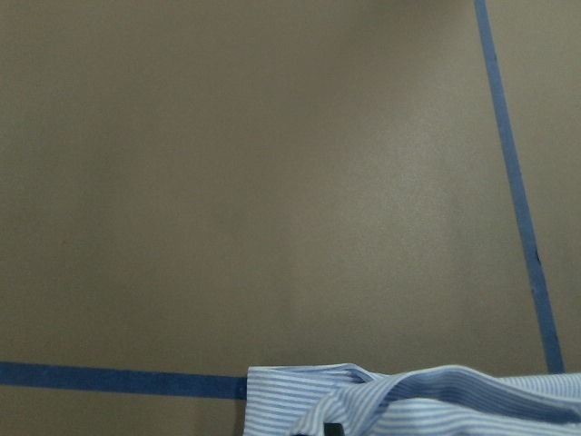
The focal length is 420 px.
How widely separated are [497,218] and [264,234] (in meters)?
0.143

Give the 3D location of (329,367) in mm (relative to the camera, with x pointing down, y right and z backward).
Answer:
(71, 19, -206)

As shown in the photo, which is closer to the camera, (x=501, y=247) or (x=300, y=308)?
(x=300, y=308)

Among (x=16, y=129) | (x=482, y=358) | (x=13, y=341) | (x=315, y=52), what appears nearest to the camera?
(x=13, y=341)

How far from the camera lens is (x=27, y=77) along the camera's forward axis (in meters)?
0.258

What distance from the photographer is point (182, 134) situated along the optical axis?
0.256m

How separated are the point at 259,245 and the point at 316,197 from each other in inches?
1.80

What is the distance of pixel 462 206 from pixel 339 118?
0.095m

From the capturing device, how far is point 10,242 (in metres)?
0.217

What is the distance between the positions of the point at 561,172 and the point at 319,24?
19.6 centimetres

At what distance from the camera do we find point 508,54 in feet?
1.048

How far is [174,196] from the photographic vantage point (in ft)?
0.780

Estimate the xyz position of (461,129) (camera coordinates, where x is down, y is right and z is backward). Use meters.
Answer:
(-0.061, 0.115, -0.284)

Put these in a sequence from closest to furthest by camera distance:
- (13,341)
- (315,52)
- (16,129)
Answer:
(13,341)
(16,129)
(315,52)

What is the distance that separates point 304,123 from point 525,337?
6.99 inches

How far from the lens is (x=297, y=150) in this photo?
0.261m

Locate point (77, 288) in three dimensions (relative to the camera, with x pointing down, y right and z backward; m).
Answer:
(0.034, -0.107, -0.211)

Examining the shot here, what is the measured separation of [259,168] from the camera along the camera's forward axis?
252mm

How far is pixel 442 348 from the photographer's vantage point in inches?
8.72

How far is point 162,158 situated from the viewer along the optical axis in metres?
0.247

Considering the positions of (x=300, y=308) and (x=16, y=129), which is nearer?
(x=300, y=308)

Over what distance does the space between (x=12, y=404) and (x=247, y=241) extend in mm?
131
